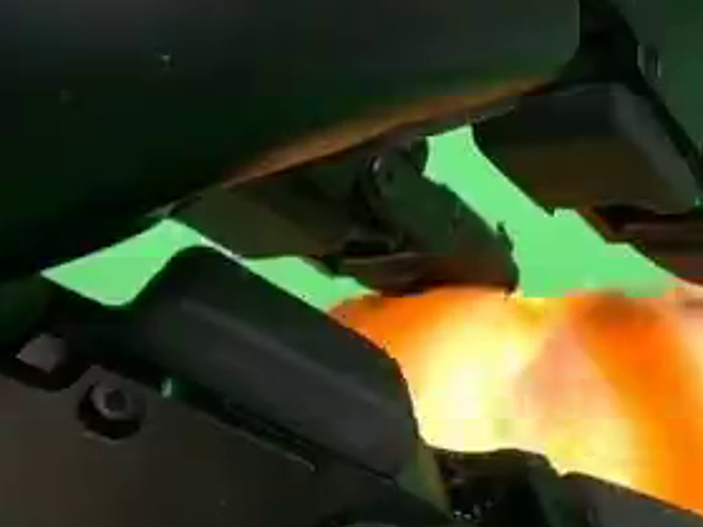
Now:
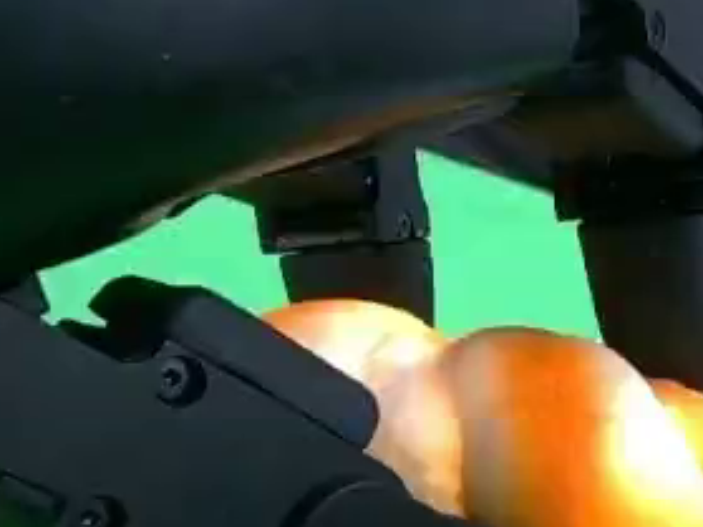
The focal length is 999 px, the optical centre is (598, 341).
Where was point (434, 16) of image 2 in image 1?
on the gripper
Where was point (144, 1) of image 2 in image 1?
on the gripper
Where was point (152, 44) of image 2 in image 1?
on the gripper
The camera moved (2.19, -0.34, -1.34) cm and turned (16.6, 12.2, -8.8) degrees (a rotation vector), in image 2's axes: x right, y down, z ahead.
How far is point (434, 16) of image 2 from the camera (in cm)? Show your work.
Match in image 1: it moves with the camera, so can't triangulate
Depth ≈ 7.7 cm
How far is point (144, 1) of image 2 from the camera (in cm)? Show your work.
Match in image 1: it moves with the camera, so can't triangulate
Depth ≈ 6.0 cm
